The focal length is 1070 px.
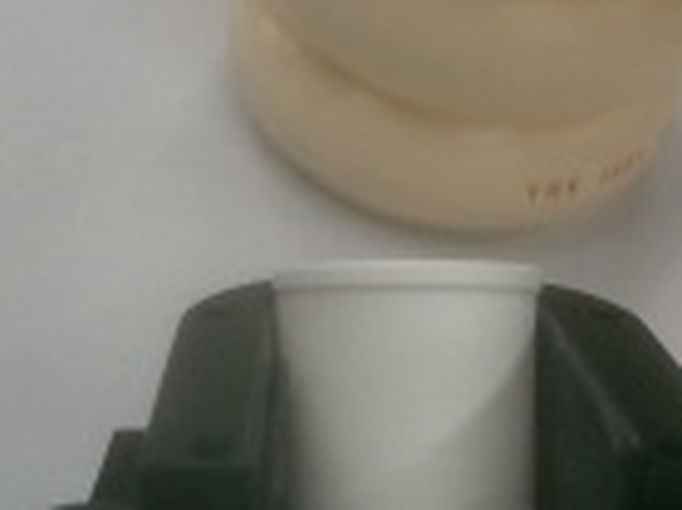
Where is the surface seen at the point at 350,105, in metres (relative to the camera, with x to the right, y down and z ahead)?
(0.002, -0.029, 0.211)

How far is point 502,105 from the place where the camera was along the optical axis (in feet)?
0.65

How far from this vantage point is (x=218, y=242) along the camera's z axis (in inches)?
8.80

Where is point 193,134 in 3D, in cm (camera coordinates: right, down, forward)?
(-3.4, -2.7, 24.2)

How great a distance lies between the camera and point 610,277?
0.23 m

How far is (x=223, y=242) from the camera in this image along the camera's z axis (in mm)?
224

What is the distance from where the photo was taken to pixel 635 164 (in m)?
0.23

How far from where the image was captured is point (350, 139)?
0.703ft

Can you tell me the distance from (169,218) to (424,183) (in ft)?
0.18

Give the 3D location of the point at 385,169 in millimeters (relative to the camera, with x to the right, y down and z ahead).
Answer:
(9, -17, 215)

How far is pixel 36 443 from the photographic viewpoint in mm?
188

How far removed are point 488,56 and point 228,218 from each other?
0.07m

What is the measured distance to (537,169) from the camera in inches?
8.37

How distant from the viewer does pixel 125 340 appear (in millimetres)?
204
